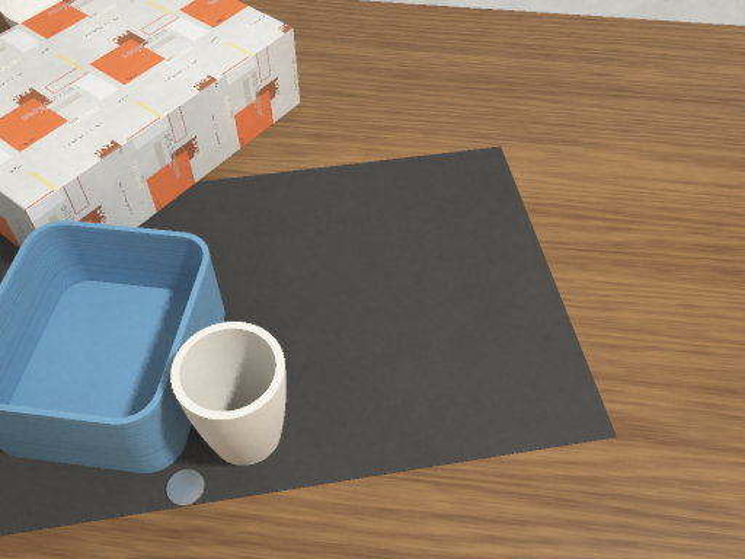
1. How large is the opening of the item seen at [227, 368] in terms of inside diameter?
roughly 5 cm
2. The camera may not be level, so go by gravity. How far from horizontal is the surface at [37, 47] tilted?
roughly 0°
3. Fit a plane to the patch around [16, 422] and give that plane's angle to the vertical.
roughly 0°
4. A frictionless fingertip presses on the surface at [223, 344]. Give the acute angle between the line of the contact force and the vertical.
roughly 87°
